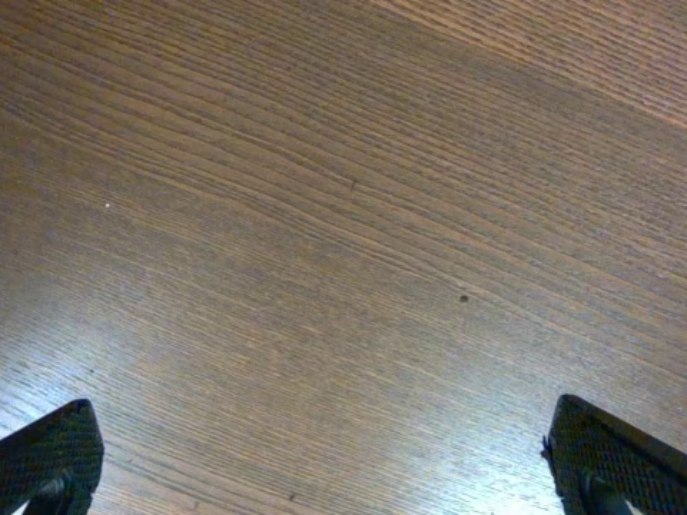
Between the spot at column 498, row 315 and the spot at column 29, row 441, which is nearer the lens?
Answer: the spot at column 29, row 441
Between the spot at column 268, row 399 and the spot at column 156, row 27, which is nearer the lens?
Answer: the spot at column 156, row 27
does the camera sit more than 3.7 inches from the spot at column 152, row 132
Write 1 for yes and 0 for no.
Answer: 1
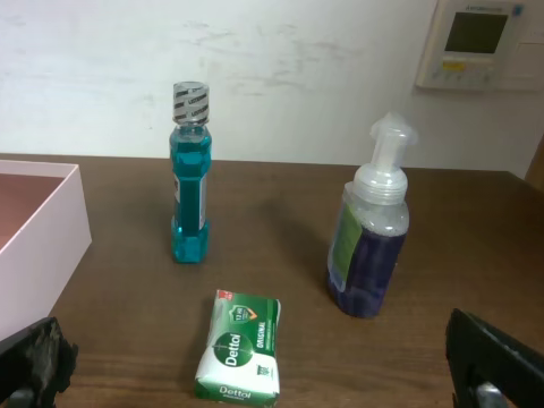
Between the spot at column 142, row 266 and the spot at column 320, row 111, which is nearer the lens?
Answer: the spot at column 142, row 266
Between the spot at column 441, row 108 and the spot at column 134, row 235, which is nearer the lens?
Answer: the spot at column 134, row 235
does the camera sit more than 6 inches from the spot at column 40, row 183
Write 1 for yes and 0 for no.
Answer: 1
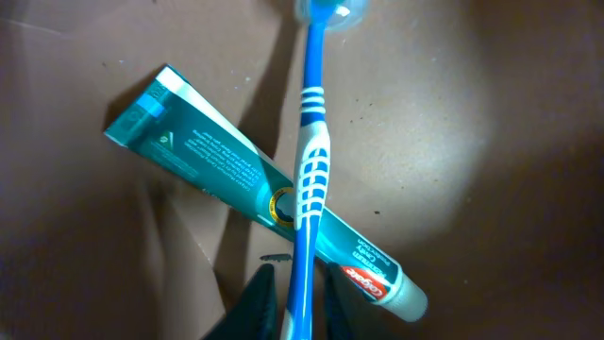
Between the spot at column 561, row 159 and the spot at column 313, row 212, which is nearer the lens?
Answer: the spot at column 313, row 212
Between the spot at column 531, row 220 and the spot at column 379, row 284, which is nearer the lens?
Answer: the spot at column 379, row 284
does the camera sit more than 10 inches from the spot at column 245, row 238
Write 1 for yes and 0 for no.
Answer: 0
